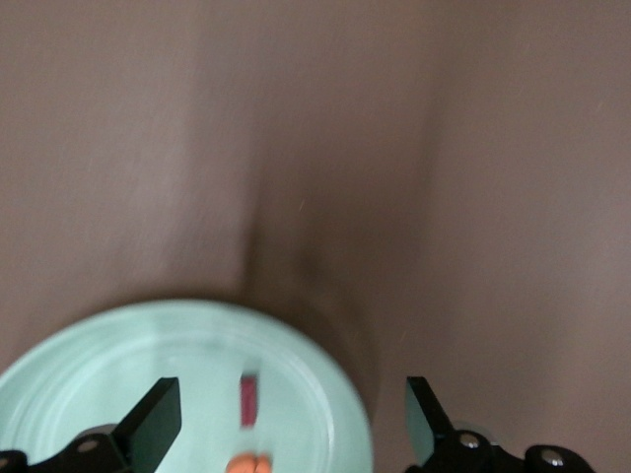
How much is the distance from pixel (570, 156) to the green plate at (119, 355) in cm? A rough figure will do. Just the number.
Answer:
27
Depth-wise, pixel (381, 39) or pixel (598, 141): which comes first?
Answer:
pixel (381, 39)
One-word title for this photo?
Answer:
Tabletop
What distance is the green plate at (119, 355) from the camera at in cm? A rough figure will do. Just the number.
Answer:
19
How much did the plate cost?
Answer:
Can't tell from the photo
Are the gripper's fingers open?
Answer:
Yes, they're apart
